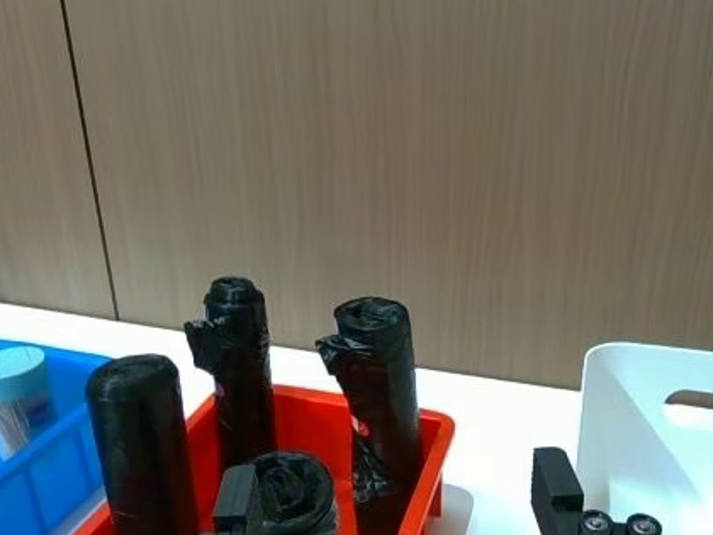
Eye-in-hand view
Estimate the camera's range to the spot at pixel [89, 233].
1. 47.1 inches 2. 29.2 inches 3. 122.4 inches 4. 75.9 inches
2. 29.2 inches
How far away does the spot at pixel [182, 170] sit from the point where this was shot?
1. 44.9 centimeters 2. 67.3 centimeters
2. 67.3 centimeters
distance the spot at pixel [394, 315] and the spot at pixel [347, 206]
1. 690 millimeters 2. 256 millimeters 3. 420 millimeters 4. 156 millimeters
2. 256 millimeters
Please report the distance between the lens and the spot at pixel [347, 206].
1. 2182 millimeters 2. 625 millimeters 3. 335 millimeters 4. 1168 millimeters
2. 625 millimeters
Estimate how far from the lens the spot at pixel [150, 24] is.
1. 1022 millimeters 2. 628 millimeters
2. 628 millimeters
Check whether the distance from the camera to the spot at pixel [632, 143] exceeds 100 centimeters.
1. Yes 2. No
2. No
